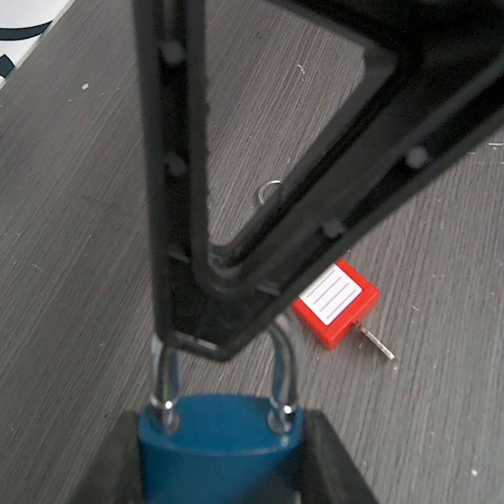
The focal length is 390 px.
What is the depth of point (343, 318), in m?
0.206
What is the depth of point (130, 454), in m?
0.079
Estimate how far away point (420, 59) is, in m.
0.061
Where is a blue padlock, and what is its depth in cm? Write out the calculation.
Location: (221, 448)
Opposite edges: (139, 444), (302, 431)
Apparent size = √((302 - 139)² + (444 - 431)²) = 164 px
Actual size ≈ 3.6 cm
Distance from the camera = focal length × actual size / apparent size = 390 × 3.6 / 164 = 8.6 cm
